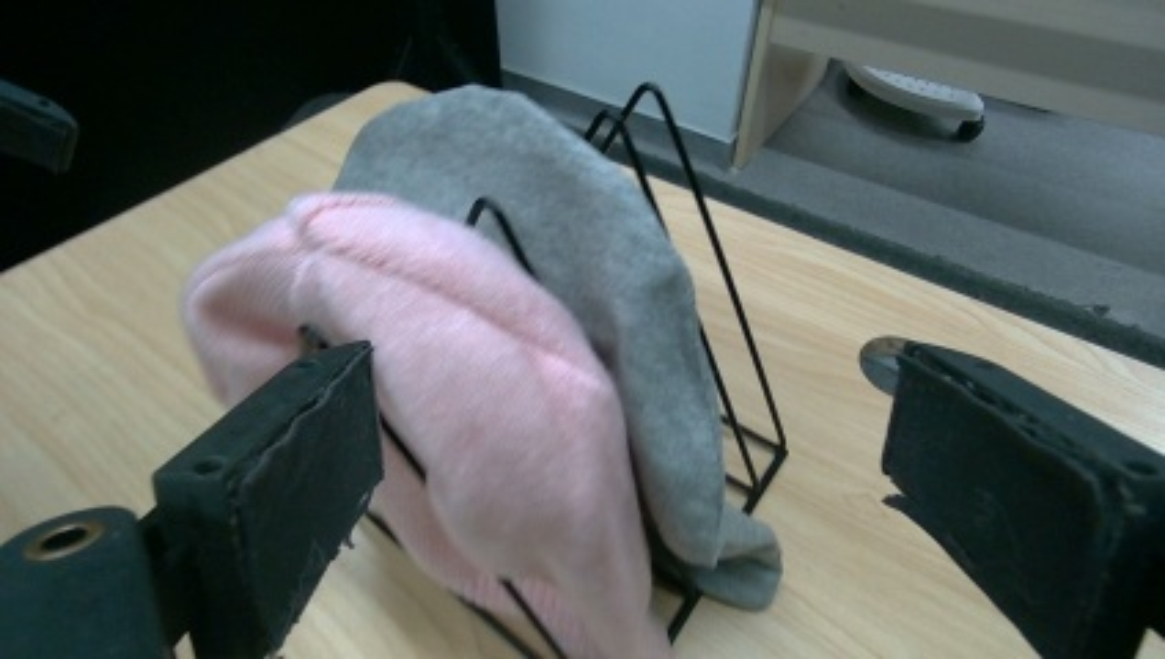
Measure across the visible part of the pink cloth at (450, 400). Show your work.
Physical size ~ 15.0 cm
Endpoints: (252, 234), (648, 566)
Size in the image = sqrt((648 - 252)**2 + (566 - 234)**2) = 517 px
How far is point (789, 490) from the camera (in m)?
0.30
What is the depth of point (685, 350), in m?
0.17
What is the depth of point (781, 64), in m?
1.43
